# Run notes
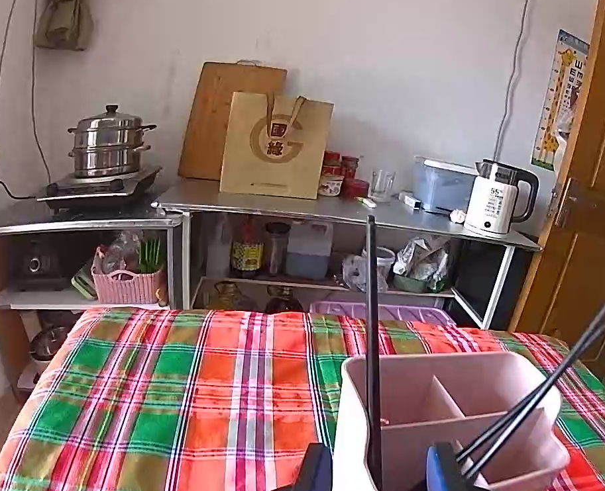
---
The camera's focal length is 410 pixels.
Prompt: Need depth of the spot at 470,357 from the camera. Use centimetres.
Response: 26.8 cm

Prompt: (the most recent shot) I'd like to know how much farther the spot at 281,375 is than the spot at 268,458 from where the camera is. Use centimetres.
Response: 12.5 cm

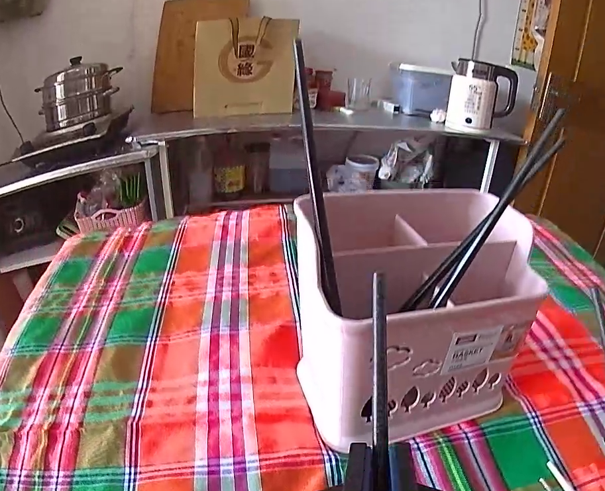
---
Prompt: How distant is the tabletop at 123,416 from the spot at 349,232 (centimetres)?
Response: 21.2 cm

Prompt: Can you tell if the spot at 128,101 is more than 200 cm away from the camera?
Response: Nope

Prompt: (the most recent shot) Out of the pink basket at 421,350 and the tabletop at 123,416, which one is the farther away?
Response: The tabletop

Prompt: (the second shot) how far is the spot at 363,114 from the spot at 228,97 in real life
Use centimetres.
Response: 43.5 cm

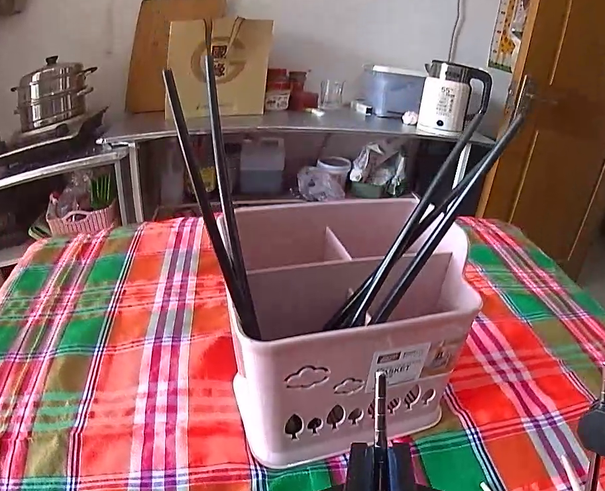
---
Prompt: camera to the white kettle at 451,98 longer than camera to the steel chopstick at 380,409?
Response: Yep

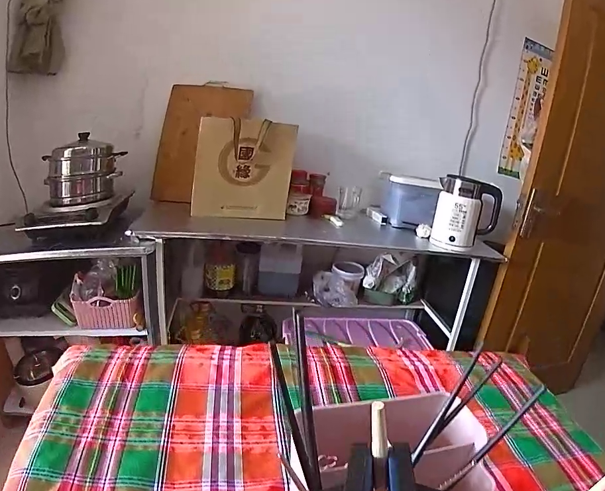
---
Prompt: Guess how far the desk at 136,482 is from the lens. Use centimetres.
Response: 33.9 cm

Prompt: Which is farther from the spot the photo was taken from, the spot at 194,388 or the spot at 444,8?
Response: The spot at 444,8

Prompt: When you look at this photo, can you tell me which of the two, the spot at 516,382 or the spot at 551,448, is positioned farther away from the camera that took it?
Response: The spot at 516,382

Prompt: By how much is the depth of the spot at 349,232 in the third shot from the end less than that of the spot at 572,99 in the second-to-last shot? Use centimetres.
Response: 93.4 cm

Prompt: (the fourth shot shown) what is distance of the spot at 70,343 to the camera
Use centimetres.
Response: 134.8 cm

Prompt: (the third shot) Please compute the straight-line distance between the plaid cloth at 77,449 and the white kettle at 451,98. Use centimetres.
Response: 123.1 cm

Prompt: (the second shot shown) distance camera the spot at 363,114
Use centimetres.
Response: 129.8 cm

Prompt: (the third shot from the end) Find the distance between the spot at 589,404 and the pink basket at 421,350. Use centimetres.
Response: 18.7 cm

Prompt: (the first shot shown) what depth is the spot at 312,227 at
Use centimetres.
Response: 147.5 cm

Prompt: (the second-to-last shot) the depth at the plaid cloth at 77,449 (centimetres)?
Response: 23.8 cm

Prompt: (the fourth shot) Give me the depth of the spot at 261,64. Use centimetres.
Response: 144.4 cm

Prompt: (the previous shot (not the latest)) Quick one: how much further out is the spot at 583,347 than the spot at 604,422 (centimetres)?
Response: 24.7 cm

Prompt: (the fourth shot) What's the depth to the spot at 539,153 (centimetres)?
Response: 119.2 cm

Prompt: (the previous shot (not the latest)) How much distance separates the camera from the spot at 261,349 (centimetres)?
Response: 19.3 cm

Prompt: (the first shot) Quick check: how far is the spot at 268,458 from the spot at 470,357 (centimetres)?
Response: 19.4 cm

